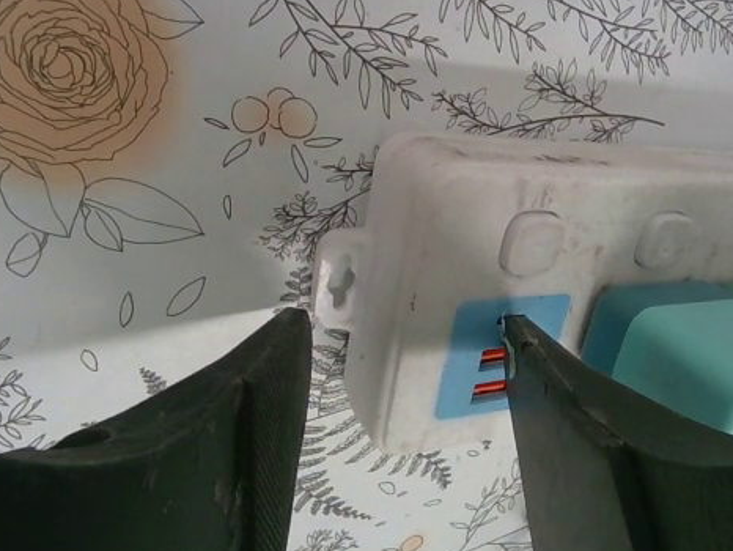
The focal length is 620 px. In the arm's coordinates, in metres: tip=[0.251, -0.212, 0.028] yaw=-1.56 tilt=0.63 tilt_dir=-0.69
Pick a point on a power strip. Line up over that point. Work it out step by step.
Power strip: at (611, 207)
Spot straight below the gripper: (404, 324)
Gap right in the picture ≈ 0.050 m
Gap up in the picture ≈ 0.025 m
Picture right, in the arm's axes = (cos(yaw), sin(yaw)) = (cos(-1.56), sin(-1.56)) = (0.011, -1.000)
Picture up, in the arm's axes = (-sin(yaw), cos(yaw)) = (1.000, 0.011)
Move = gap right × picture right + gap up × picture up = 0.050 × (0.011, -1.000) + 0.025 × (1.000, 0.011) = (0.026, -0.050) m
New position = tip + move = (0.251, -0.212) + (0.026, -0.050) = (0.277, -0.262) m
Length of the move = √(0.026² + (-0.050)²) = 0.056 m
Lined up to begin with (within 0.02 m)? 0.056 ≥ 0.02, so no
